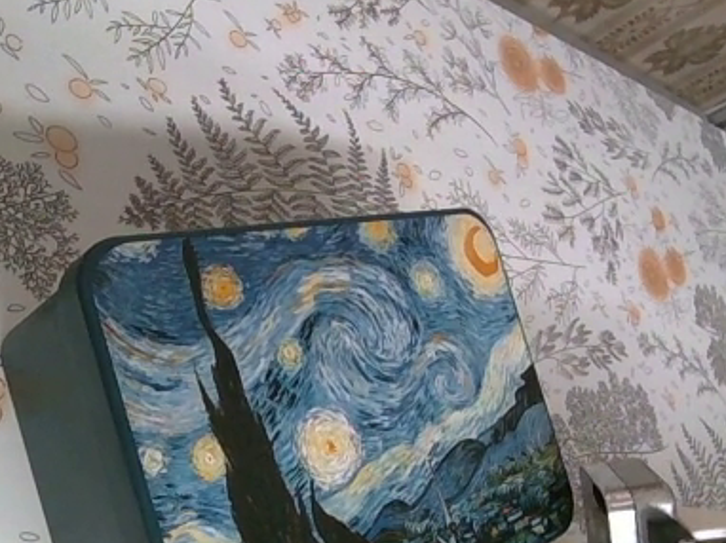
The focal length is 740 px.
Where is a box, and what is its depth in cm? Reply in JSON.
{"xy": [289, 430], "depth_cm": 20.6}
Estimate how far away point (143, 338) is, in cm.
18.4
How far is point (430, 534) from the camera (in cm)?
23.2
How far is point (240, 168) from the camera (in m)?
0.316
